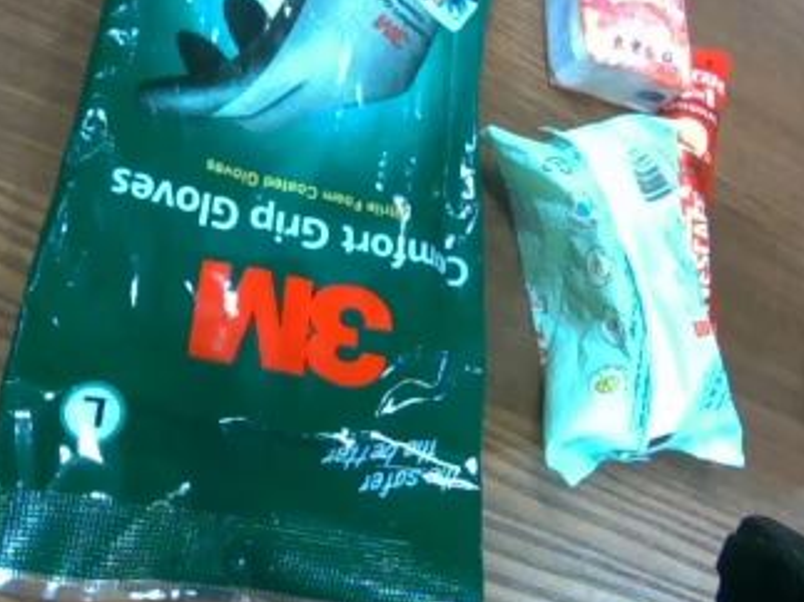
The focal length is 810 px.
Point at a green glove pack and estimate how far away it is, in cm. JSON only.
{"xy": [235, 451], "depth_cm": 21.6}
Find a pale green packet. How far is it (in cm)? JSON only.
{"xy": [638, 381], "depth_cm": 24.4}
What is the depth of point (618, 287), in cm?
24.6
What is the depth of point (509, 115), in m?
0.303
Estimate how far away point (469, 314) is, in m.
0.251
